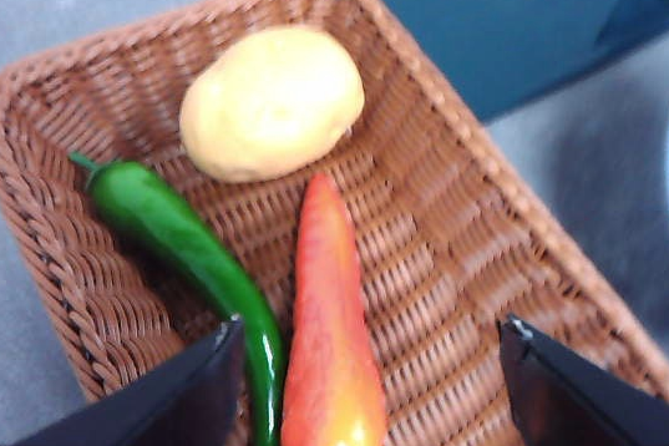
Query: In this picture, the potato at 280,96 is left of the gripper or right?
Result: From what I can see, left.
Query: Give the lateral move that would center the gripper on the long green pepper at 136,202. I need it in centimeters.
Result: 10.6 centimeters to the left, more or less.
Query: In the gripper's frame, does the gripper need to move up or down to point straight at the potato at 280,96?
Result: To aim directly at the potato at 280,96, the end effector must shift, in its own frame, up.
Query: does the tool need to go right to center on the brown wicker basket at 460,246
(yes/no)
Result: Yes
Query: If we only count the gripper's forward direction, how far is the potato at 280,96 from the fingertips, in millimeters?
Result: 143 millimeters.
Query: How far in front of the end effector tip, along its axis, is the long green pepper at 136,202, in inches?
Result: Looks like 4.9 inches.
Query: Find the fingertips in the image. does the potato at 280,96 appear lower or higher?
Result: The potato at 280,96 is higher in the image.
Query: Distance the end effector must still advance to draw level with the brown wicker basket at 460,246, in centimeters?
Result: About 14.5 centimeters along the axis.
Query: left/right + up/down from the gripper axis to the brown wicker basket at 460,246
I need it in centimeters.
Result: It's 4.3 centimeters to the right and 3.9 centimeters down.
